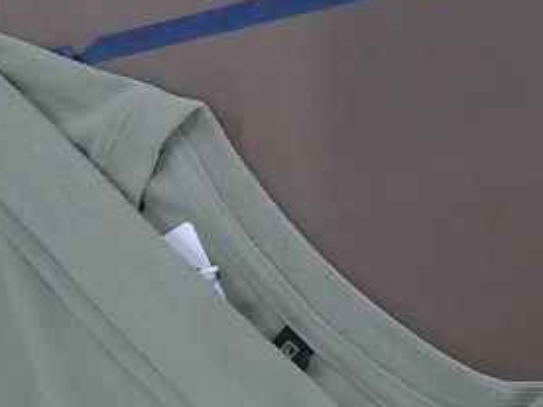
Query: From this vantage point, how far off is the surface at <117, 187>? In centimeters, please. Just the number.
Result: 35.4
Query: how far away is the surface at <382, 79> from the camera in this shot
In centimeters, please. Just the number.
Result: 31.7
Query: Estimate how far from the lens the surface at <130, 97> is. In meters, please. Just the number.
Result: 0.356
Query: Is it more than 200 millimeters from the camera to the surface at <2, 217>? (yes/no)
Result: Yes.
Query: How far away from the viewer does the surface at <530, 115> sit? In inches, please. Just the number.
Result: 11.6
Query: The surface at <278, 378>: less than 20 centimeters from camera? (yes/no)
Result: No.
